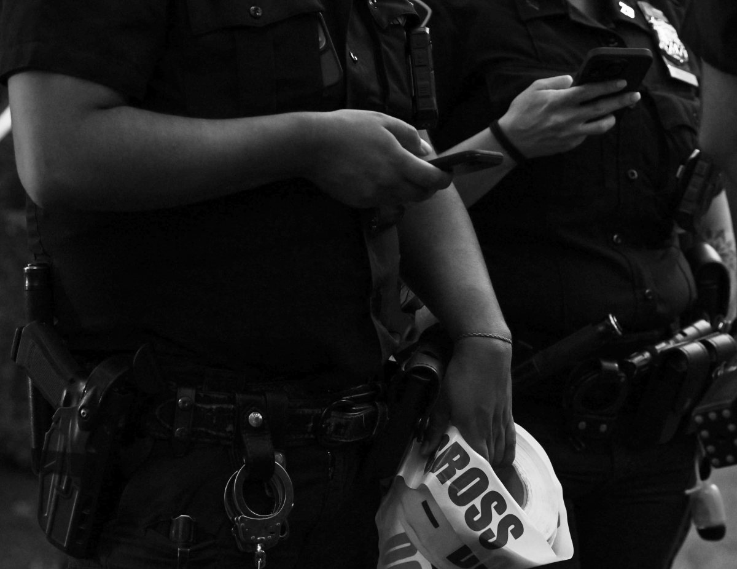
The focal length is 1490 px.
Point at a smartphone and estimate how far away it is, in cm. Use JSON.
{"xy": [615, 66], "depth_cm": 217.0}
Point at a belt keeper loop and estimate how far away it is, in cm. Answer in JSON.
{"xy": [255, 435], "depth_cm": 172.6}
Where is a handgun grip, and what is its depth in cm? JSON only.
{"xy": [47, 362], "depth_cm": 174.4}
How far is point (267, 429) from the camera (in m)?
1.734
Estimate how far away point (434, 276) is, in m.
1.966
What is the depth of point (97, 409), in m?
1.681
